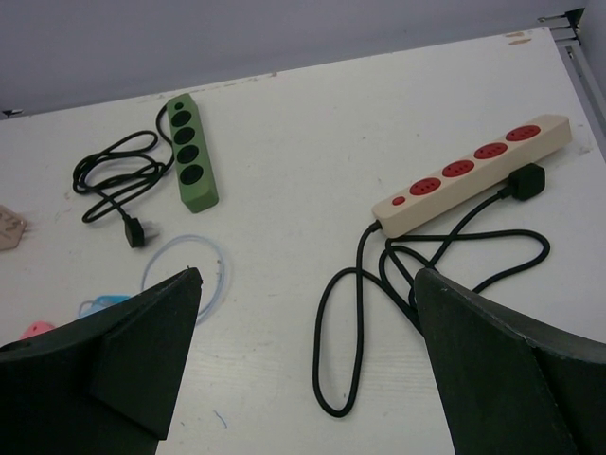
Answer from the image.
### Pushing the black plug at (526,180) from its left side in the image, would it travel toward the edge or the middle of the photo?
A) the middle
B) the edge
B

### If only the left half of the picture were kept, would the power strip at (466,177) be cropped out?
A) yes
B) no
A

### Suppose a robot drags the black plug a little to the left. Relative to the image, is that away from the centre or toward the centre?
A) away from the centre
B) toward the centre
B

